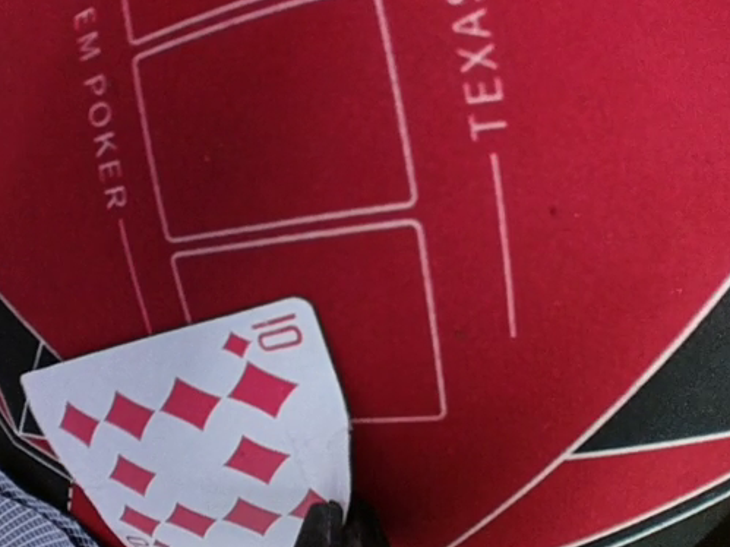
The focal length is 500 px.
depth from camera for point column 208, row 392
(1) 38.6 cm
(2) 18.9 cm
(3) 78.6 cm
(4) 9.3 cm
4

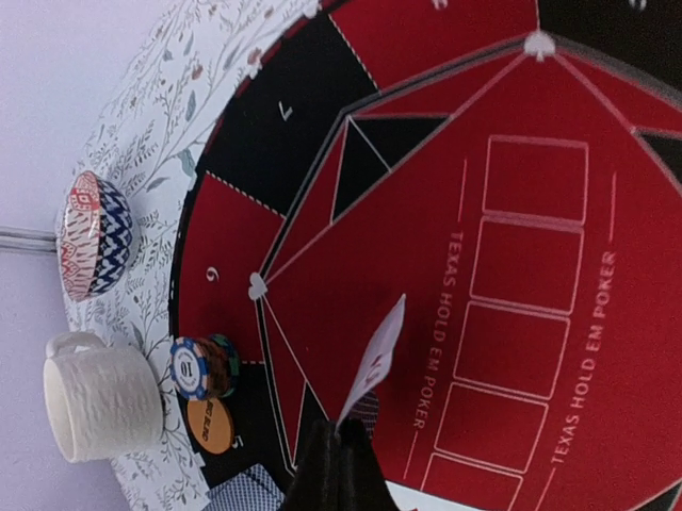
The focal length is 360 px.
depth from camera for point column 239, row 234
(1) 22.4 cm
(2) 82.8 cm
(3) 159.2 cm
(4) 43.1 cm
1

